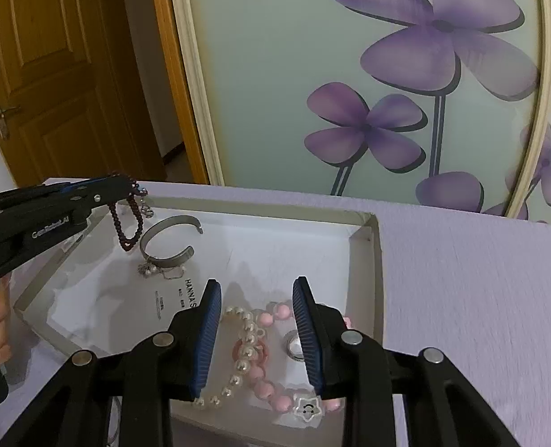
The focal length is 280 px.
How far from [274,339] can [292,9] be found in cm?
56.6

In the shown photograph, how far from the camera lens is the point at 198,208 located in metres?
0.278

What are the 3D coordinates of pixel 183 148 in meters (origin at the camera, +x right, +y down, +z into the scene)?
(-0.829, -0.686, 2.345)

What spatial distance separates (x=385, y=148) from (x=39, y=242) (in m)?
0.624

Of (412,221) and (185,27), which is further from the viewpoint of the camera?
(185,27)

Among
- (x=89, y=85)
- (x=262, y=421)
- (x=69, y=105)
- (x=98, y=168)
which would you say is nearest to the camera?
(x=262, y=421)

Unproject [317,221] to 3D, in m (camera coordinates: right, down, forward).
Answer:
(0.038, -0.001, 0.250)

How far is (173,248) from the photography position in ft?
0.831

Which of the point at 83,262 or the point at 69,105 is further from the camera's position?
the point at 69,105

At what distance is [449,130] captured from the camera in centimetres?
49.4

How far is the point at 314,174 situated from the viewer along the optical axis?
2.200ft

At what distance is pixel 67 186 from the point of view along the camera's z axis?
157mm

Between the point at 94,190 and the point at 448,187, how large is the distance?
692 mm

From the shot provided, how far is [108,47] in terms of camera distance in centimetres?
115.4

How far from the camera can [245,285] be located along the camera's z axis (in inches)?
8.50

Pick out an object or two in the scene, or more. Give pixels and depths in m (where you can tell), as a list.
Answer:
- lilac tabletop (482, 284): 0.186 m
- silver ring (294, 345)
- pink bead bracelet (276, 316)
- shallow white tray (374, 267): 0.198 m
- pearl bracelet (242, 352)
- silver cuff bangle (168, 240)

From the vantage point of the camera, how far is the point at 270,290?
0.692ft

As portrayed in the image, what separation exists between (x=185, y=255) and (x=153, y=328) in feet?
0.247
